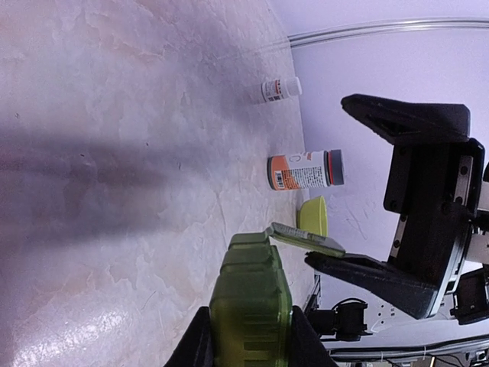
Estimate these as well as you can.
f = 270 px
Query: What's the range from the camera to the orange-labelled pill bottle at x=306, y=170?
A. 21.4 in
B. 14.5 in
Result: B
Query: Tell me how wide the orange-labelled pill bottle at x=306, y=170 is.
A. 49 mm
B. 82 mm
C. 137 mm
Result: A
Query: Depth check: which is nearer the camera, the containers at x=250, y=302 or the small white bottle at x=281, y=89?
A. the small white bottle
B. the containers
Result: B
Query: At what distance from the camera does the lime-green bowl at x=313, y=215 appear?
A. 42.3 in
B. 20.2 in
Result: B
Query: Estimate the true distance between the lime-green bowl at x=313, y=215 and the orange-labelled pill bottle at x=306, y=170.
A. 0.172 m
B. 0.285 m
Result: A
